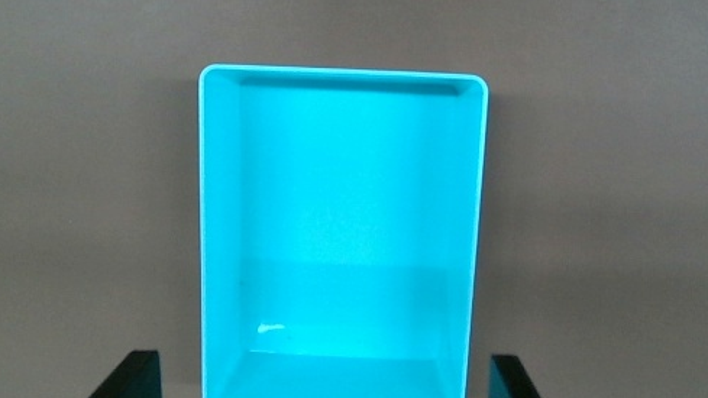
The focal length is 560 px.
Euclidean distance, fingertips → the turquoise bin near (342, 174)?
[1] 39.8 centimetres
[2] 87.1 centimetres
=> [1]
